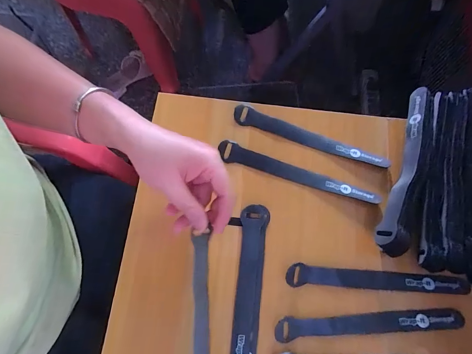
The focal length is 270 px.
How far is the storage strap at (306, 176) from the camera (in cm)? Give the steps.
Edge pixels: (218, 148), (381, 202)
Physical size ≈ 20.7 cm
Size in pixels = √((381 − 218)² + (202 − 148)²) = 172 px
Depth = focal length × physical size / size in pixels = 270 × 20.7 / 172 = 32.5 cm
